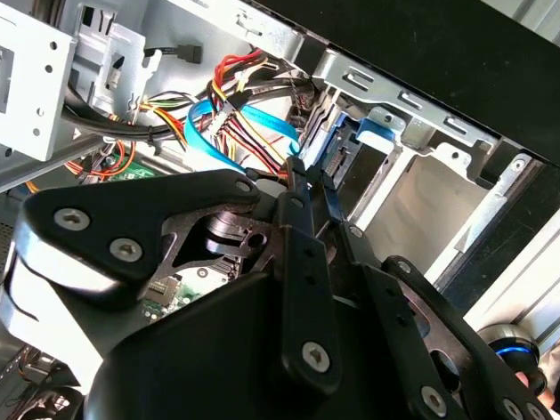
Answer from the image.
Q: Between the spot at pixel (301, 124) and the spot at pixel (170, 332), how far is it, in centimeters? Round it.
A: 23 cm
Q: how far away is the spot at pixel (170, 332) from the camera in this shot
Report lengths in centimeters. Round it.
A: 7 cm
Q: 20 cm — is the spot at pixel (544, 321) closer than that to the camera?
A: no
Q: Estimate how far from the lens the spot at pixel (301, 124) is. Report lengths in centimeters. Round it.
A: 27 cm
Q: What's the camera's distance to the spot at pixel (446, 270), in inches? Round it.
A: 7 in
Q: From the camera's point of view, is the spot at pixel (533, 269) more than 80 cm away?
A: no
